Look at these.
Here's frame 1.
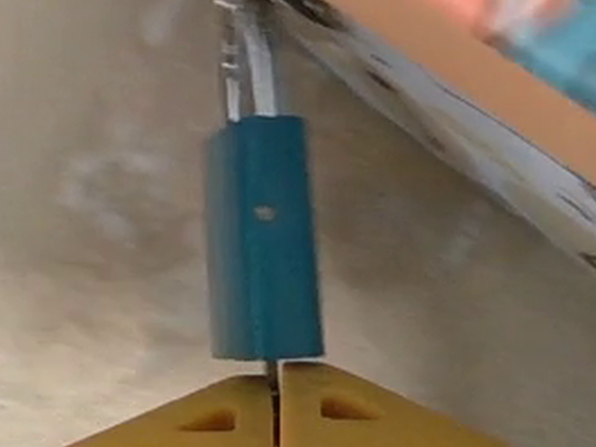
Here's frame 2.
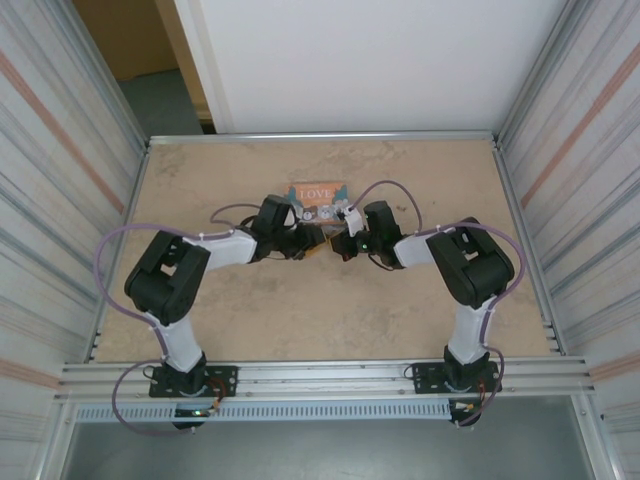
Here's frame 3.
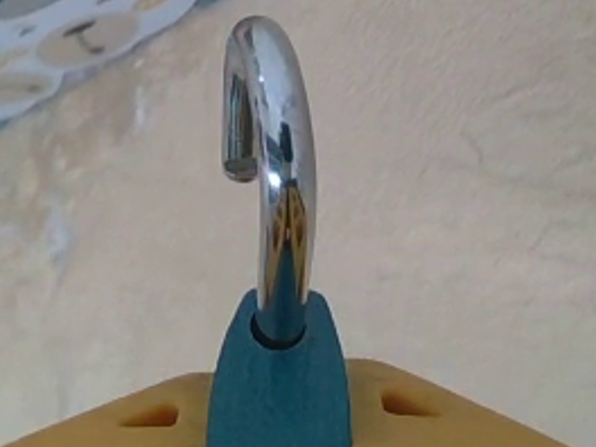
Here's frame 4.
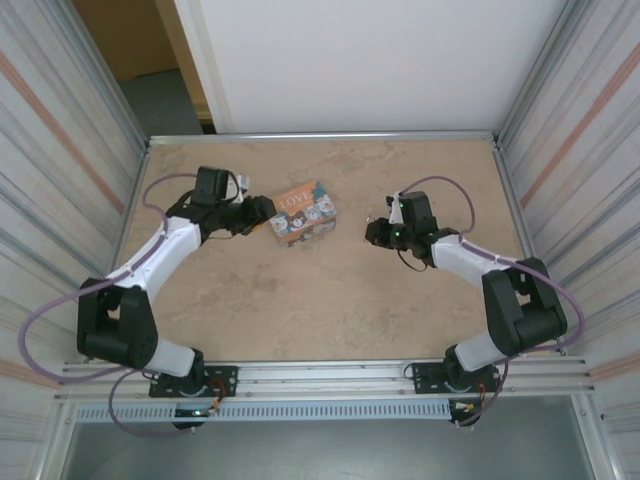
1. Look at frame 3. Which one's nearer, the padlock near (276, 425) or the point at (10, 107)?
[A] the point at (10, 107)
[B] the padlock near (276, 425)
B
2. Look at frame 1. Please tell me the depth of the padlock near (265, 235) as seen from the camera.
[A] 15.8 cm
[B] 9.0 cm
B
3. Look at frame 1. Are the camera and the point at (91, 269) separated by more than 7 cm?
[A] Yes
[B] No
A
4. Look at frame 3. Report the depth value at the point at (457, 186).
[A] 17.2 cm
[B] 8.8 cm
A
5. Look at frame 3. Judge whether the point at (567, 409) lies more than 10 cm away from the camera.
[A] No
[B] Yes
B
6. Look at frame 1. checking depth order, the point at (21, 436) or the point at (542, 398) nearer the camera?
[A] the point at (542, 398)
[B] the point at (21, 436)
A
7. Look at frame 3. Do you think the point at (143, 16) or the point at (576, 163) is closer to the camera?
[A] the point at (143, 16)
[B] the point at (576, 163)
B
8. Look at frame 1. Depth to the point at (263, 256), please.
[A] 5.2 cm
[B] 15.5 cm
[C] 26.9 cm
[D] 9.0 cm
D
